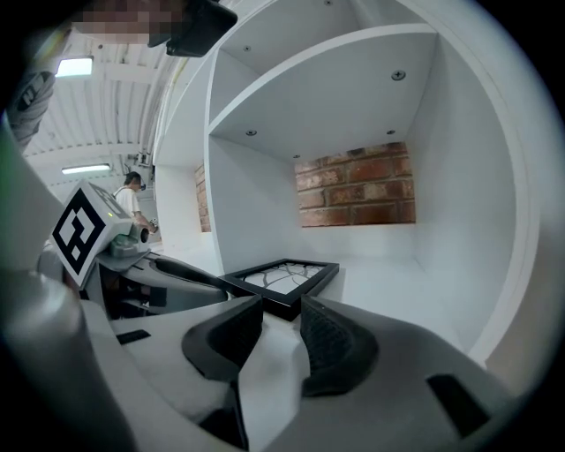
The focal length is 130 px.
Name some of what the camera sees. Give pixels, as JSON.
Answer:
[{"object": "shelf", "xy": [388, 290]}]

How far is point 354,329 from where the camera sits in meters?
0.05

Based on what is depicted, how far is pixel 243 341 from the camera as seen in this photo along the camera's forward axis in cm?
7.3

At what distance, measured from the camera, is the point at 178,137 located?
482mm
